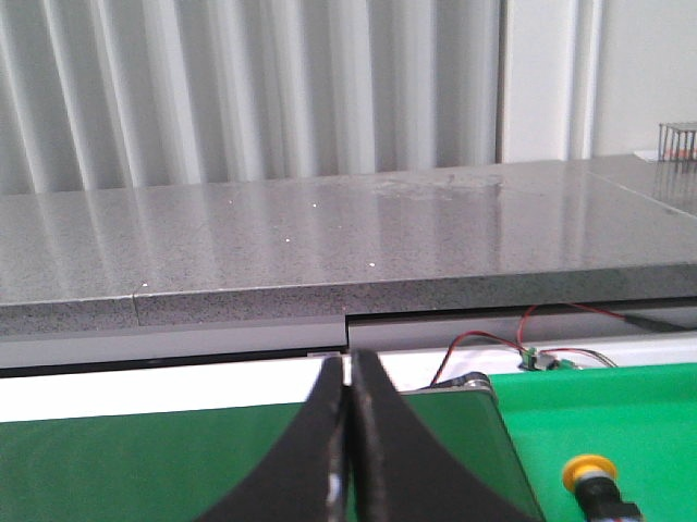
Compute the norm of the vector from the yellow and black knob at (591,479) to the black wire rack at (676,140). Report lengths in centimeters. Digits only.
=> 93.1
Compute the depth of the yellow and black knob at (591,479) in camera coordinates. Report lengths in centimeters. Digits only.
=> 37.8
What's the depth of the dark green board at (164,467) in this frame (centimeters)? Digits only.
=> 36.7
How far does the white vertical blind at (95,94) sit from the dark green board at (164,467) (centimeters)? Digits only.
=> 89.5
